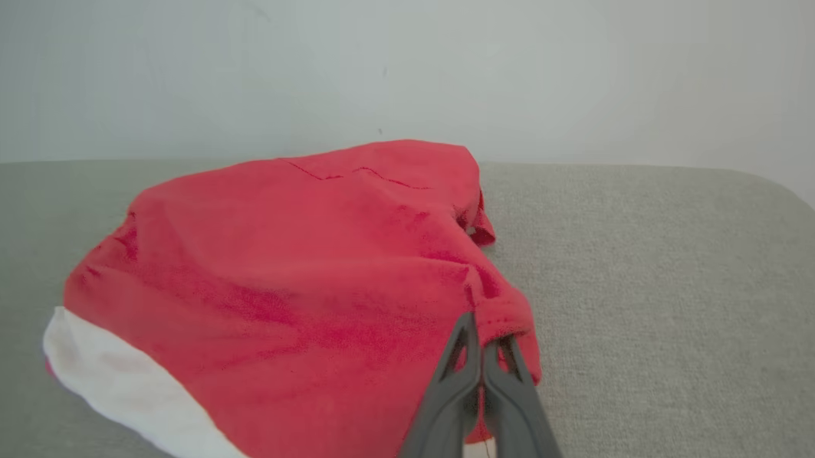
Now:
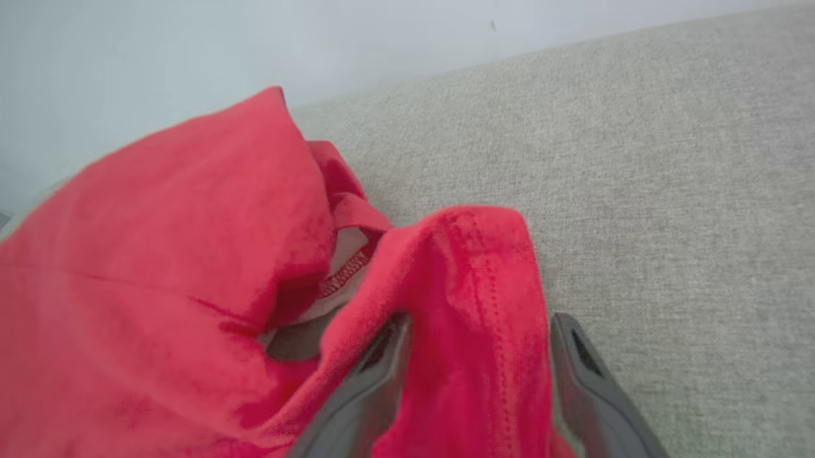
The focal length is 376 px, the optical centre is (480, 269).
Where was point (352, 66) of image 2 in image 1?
[270, 139]
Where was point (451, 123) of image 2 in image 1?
hidden
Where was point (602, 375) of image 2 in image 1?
on the gripper
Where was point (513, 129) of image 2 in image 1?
hidden
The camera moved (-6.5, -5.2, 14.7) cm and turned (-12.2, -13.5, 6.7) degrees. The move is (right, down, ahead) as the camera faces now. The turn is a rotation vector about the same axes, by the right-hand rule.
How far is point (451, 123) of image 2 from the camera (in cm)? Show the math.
Same point in image 1: hidden, so can't triangulate
Estimated depth: about 18.7 cm
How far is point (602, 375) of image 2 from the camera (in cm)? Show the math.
Same point in image 1: it moves with the camera, so can't triangulate
Estimated depth: about 8.3 cm
